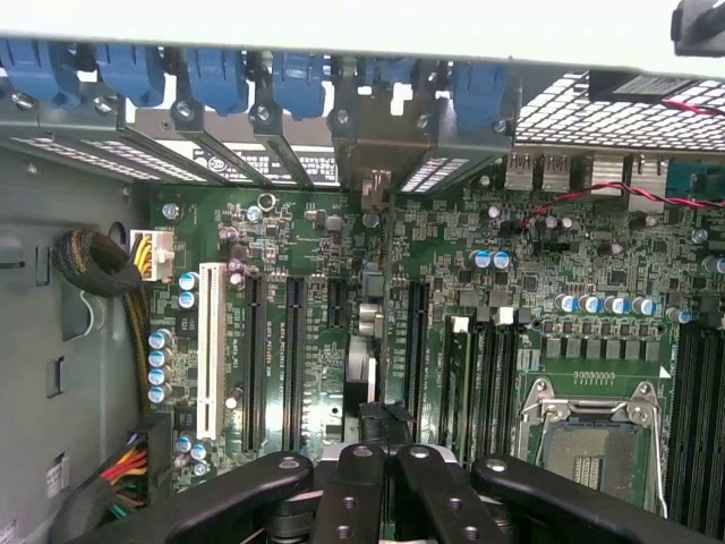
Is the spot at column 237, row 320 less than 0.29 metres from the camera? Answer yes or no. Yes
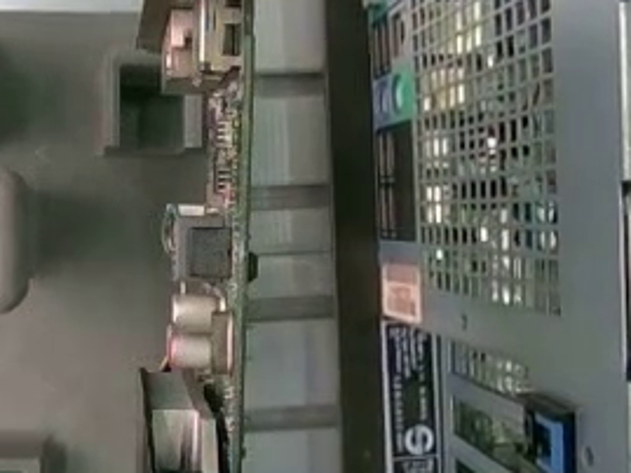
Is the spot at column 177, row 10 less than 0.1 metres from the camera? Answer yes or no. No
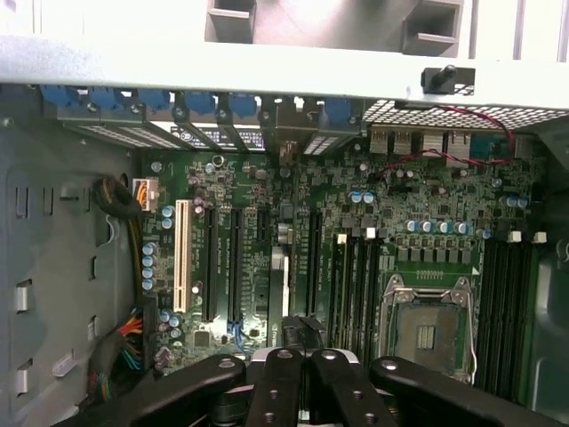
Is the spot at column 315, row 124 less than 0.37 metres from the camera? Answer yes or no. Yes
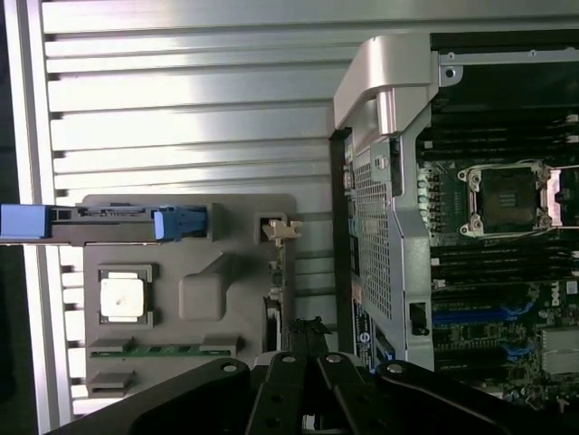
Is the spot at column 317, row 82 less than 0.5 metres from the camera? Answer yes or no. Yes
